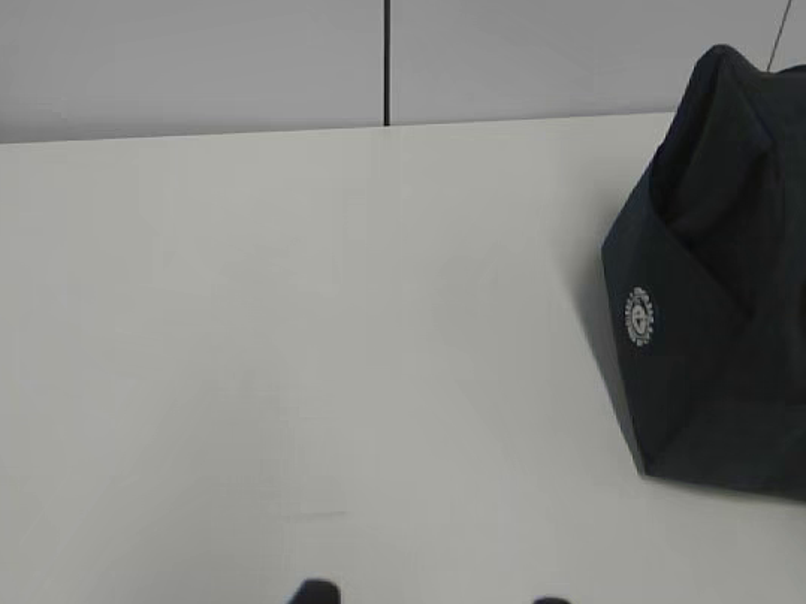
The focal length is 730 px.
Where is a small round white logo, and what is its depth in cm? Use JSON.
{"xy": [640, 317], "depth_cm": 42.3}
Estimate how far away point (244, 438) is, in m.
0.42
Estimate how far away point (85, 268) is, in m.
0.53
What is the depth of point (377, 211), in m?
0.59
